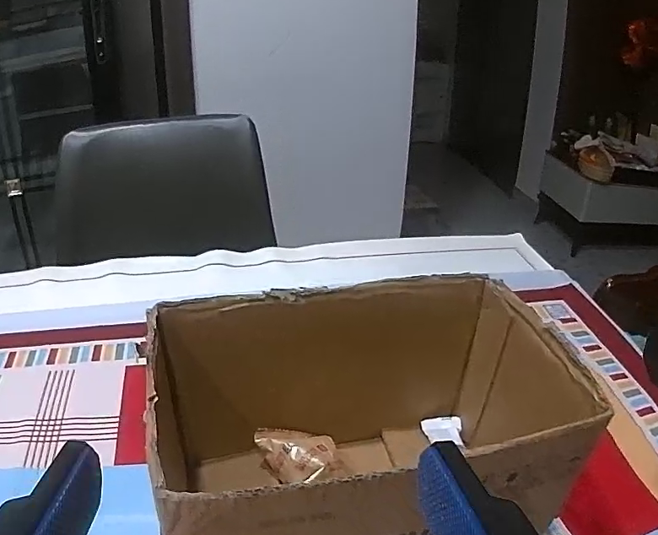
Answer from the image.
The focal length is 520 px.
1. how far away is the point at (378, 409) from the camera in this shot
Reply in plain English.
In camera coordinates, the point at (378, 409) has a depth of 0.39 meters.
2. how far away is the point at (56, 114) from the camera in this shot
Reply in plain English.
In camera coordinates, the point at (56, 114) has a depth of 1.31 meters.
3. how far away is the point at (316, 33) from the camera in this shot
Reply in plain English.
In camera coordinates, the point at (316, 33) has a depth of 1.26 meters.
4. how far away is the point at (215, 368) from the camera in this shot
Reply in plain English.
In camera coordinates, the point at (215, 368) has a depth of 0.33 meters.
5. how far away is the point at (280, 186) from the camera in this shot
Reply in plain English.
In camera coordinates, the point at (280, 186) has a depth of 1.46 meters.
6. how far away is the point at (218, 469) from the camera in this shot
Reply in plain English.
In camera coordinates, the point at (218, 469) has a depth of 0.36 meters.
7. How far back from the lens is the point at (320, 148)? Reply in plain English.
The scene depth at the point at (320, 148) is 1.43 meters.
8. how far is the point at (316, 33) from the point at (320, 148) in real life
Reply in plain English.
The real-world distance between the point at (320, 148) and the point at (316, 33) is approximately 0.33 meters.
